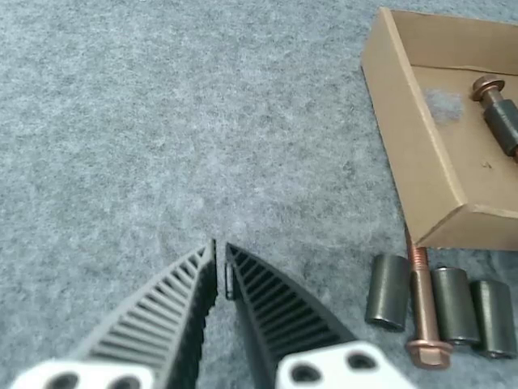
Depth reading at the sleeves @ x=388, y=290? 6 in.
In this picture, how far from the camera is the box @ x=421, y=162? 7 in.
